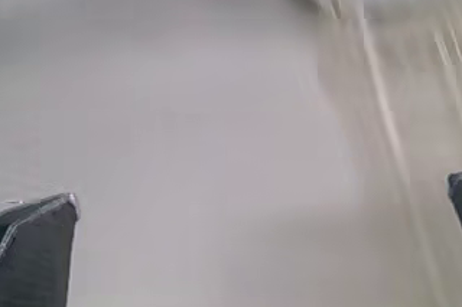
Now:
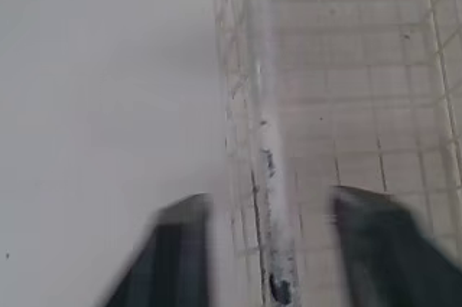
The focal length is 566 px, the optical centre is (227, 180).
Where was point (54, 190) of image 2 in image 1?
[191, 294]
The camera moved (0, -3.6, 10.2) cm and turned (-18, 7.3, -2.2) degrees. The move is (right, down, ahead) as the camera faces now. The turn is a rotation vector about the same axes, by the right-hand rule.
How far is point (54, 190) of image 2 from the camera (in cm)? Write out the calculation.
Same point in image 1: (191, 294)
Lens distortion: small
Without the rotation = (191, 294) rotated by (18, -7.3, 2.2) degrees = (117, 112)
Shift in y = 112 - 190 = -78 px
Pixels from centre = 112 - 180 = -68 px
Depth = (focal length * move down - pixels from centre * move ahead) / shift = (566 * (-3.6) - (-68) * 10.2) / (-78) = (-2037.6 - (-693.6)) / (-78) = -1344 / (-78) = 17.2 cm
